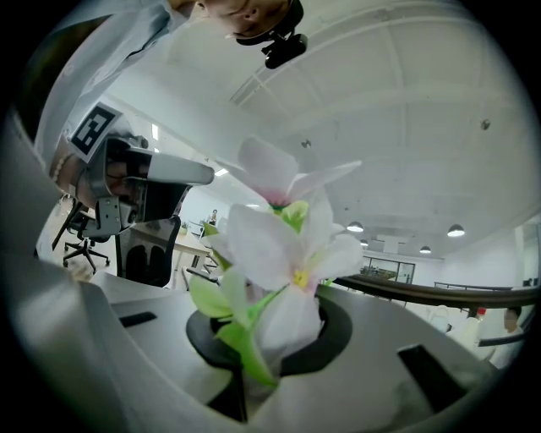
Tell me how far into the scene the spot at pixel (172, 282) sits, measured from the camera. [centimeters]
The spot at pixel (172, 282) sits about 154.9 centimeters away.

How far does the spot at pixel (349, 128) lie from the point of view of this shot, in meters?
The spot at pixel (349, 128) sits about 1.992 meters away.

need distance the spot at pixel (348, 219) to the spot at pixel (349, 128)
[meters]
My estimate is 4.294 meters.

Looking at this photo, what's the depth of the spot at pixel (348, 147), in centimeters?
Roughly 241.6 centimeters.

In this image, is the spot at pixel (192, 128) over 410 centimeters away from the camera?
No.

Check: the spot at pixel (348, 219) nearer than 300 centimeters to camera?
No.

